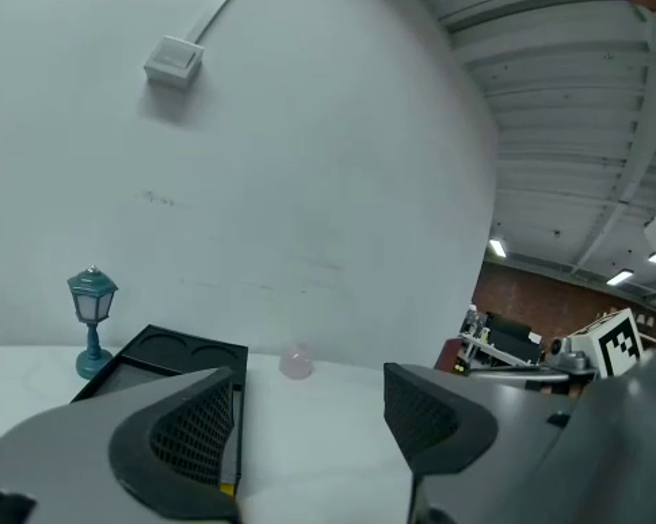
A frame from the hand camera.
Any box in view?
Yes

